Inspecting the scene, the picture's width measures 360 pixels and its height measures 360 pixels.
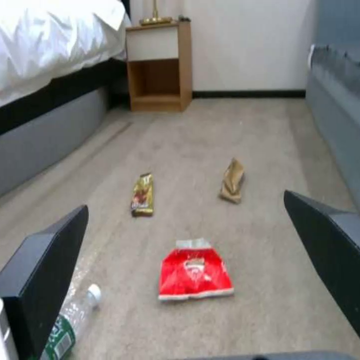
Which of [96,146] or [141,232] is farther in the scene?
[96,146]

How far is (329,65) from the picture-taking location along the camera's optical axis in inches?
40.24

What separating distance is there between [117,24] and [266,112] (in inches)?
38.96

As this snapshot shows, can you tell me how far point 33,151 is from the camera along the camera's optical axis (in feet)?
3.448

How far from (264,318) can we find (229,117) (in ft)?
3.857

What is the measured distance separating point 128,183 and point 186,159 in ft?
0.955

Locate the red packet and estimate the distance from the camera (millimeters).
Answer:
[195,270], 556 millimeters

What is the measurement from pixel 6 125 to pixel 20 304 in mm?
1080

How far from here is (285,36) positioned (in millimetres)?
1686

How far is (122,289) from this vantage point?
0.577m

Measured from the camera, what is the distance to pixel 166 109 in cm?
174.2

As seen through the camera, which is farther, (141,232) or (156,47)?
(156,47)

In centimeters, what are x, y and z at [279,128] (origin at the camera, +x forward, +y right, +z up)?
(134.7, 53.0, 20.7)

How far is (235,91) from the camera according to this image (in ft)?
6.191

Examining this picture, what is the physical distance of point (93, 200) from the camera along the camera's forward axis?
89.0cm

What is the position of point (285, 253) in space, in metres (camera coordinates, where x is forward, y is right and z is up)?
(0.640, 0.266, -0.141)

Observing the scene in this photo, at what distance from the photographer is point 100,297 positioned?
1.750 ft
